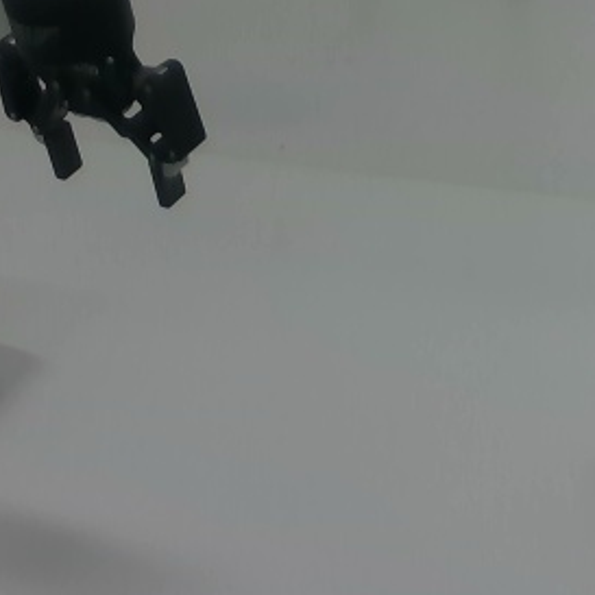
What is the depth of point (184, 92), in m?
0.826
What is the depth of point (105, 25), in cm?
80.1
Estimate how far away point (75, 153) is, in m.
0.922
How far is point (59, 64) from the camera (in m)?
0.804
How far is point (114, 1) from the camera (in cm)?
80.2
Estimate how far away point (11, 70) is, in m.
0.871
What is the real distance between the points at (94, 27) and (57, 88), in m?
0.065
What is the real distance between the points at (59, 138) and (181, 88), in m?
0.126
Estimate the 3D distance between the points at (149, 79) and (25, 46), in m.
0.079
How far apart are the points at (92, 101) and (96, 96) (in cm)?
0.5
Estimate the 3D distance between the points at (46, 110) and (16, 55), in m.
0.042
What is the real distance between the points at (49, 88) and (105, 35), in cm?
6.9
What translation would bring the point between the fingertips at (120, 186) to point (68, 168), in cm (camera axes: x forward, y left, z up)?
1.6, 3.9, 1.3
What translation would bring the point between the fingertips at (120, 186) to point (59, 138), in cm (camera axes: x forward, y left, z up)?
0.2, 4.2, 3.3
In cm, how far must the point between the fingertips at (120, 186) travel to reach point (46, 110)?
7.4
